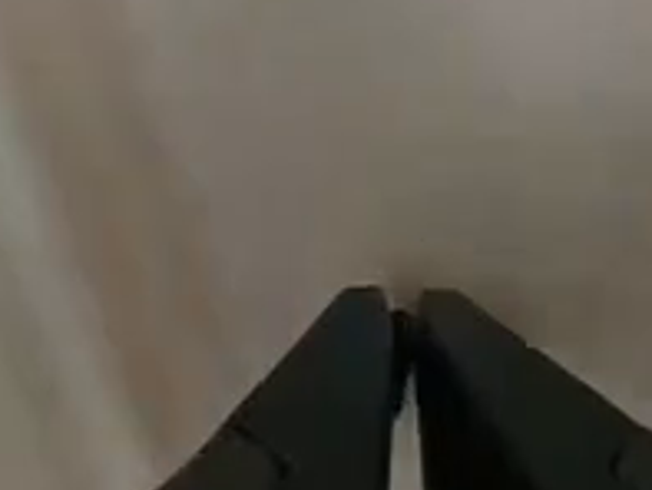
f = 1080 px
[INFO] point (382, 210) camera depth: 10.6cm.
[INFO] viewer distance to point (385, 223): 10.6cm.
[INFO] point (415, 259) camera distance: 10.7cm.
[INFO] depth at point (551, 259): 10.9cm.
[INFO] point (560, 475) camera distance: 6.8cm.
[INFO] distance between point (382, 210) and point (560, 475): 4.3cm.
